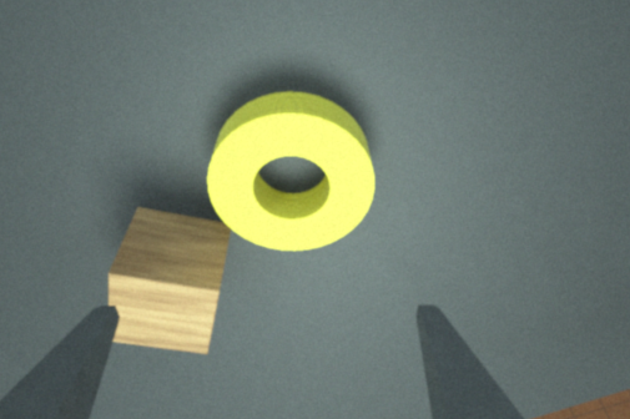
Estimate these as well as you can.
The side of the gripper that the cube seen at (169, 279) is on is the left.
Laterally, point (329, 323) lies away from the gripper tips by 2 cm to the right.
Between the roll of tape seen at (291, 135) and point (567, 316), the closer to the fingers is the roll of tape seen at (291, 135).
Measured along the approach axis, the fingertips are short of the cube seen at (169, 279) by 7 cm.
